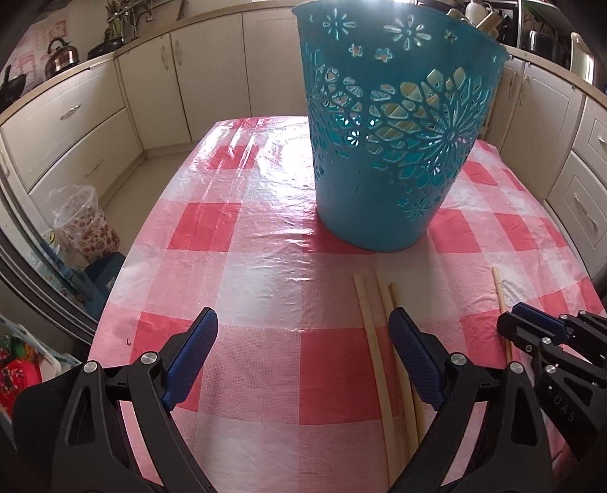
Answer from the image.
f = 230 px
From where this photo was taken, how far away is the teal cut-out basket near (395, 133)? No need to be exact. Roughly 4 in
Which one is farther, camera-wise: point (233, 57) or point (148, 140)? Point (148, 140)
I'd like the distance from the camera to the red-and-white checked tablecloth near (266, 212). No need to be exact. Roughly 8 in
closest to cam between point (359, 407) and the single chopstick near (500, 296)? Point (359, 407)
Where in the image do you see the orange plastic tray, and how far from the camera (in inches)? I don't see the orange plastic tray anywhere in the frame.
